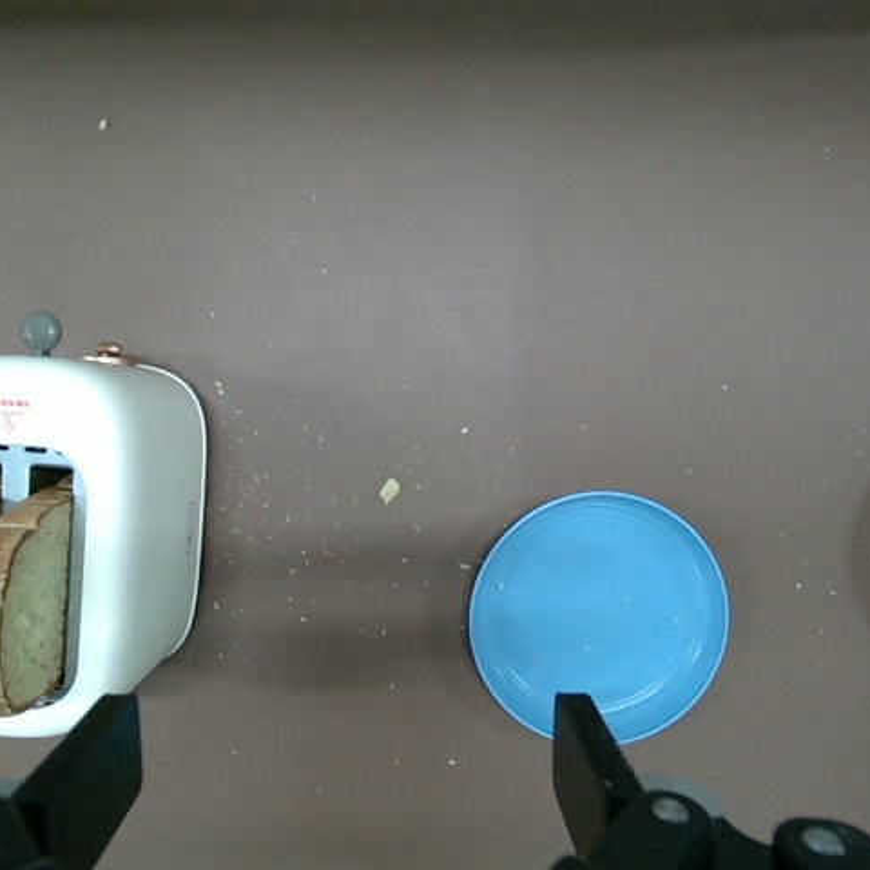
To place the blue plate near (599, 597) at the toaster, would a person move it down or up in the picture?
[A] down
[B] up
B
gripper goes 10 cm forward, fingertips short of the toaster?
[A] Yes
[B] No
A
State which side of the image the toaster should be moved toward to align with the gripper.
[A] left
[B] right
B
